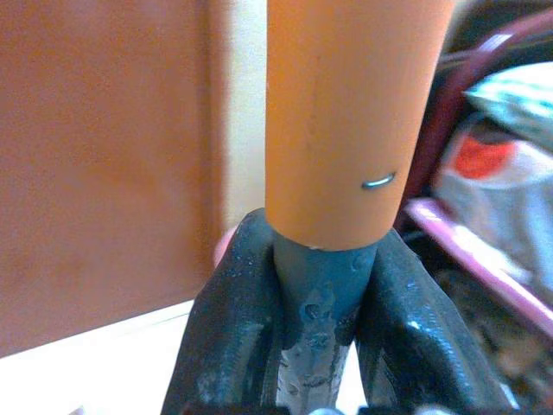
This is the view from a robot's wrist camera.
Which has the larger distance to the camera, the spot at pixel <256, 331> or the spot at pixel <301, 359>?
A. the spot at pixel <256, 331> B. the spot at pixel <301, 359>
B.
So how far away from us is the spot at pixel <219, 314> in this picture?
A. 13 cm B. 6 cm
B.
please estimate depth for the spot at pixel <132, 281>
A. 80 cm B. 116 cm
A.
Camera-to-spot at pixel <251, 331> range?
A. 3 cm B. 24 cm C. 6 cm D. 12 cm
C.
